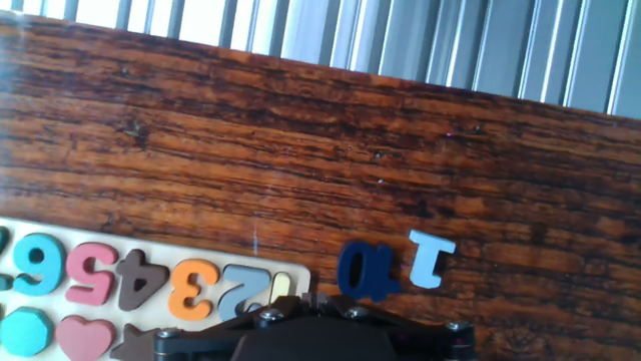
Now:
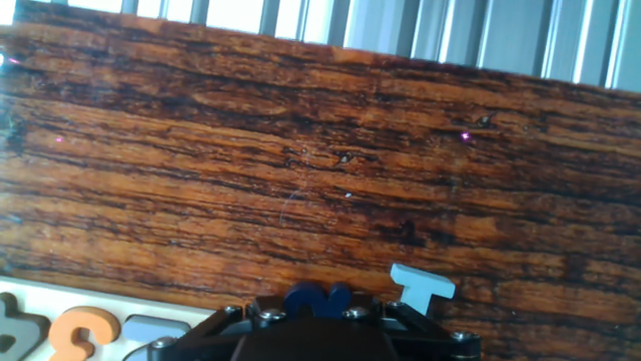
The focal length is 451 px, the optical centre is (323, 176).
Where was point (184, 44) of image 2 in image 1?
[265, 71]
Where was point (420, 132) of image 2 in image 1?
[431, 137]
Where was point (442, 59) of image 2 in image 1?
[448, 84]
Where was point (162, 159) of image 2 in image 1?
[248, 154]
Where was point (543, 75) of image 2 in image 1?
[519, 96]
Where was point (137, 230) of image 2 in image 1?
[230, 205]
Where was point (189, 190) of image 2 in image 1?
[267, 176]
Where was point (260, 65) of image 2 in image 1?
[319, 87]
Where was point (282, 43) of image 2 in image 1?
[335, 71]
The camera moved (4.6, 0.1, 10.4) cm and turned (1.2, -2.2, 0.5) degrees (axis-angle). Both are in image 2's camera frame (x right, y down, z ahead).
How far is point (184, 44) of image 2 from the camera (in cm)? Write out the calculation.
In image 1: (265, 71)
Lens distortion: small
Without the rotation = (265, 71) rotated by (-1.2, 2.2, -0.5) degrees = (282, 82)
Parallax in x = 282 - 184 = 98 px
Pixels from centre = 282 - 323 = -41 px
Depth = (focal length · move right - pixels from centre · move ahead) / parallax = (451 · 4.6 - (-41) · 10.4) / 98 = (2074.6 - (-426.4)) / 98 = 2501 / 98 = 25.5 cm
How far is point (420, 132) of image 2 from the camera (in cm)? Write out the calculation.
In image 1: (431, 137)
Lens distortion: small
Without the rotation = (431, 137) rotated by (-1.2, 2.2, -0.5) degrees = (449, 145)
Parallax in x = 449 - 420 = 29 px
Pixels from centre = 449 - 323 = 126 px
Depth = (focal length · move right - pixels from centre · move ahead) / parallax = (451 · 4.6 - 126 · 10.4) / 29 = (2074.6 - 1310.4) / 29 = 764.2 / 29 = 26.4 cm
